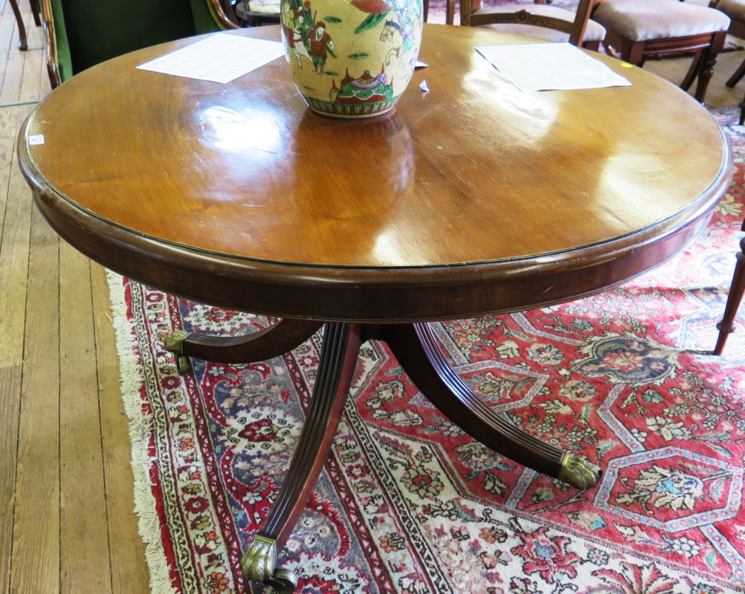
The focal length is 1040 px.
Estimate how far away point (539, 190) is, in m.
1.562
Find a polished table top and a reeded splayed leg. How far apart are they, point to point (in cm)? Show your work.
Polished table top: pixel (370, 215), depth ≈ 151.2 cm
Reeded splayed leg: pixel (475, 409), depth ≈ 205.4 cm
Gap in the image plane ≈ 39.8 cm
Depth gap = 205.4 − 151.2 = 54.2 cm
Straight-line distance = √(gap in the image plane² + depth gap²) = √(39.8² + 54.2²) = 67.2 cm
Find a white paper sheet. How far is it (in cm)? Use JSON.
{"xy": [550, 66], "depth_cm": 199.1}
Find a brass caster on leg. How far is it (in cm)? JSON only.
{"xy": [178, 349], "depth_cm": 226.5}
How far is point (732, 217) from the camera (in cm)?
290.4
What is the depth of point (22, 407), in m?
2.205
